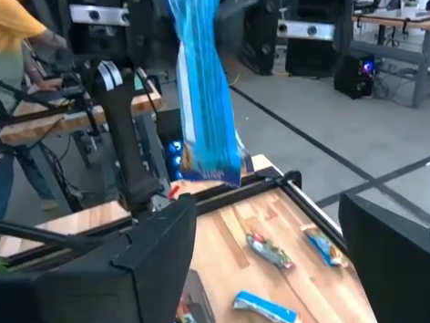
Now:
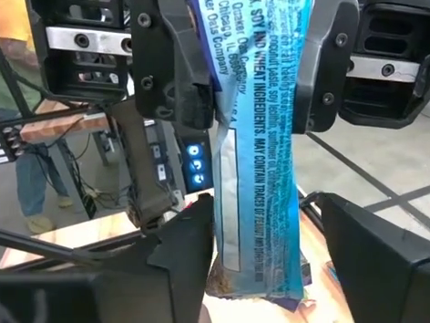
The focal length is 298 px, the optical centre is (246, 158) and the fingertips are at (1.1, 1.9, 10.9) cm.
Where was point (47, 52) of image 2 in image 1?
[71, 26]
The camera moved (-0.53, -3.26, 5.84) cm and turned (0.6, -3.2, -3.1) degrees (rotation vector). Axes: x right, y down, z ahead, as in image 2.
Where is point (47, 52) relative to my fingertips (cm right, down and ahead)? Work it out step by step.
In image 1: (71, 26)
Lens distortion: small
Corrected for the turn = (71, 26) rotated by (-0.6, 3.2, 3.1) degrees = (100, 25)
Parallax in x = 100 − 47 = 53 px
Pixels from centre = 100 − 246 = -146 px
Depth = (focal length × move right − pixels from centre × move ahead) ÷ parallax = (298 × (-0.53) − (-146) × 5.84) ÷ 53 = (-157.94 − (-852.64)) ÷ 53 = 694.7 ÷ 53 = 13.1 cm
Right of the camera ≈ -8.9 cm
Down from the camera ≈ -4.7 cm
Offset = (right, down, depth) − fingertips = (-8.9, -4.7, 13.1) − (1.1, 1.9, 10.9) = (-10.0, -6.6, 2.2) cm
If I closed now, would that point be between the fingertips? no
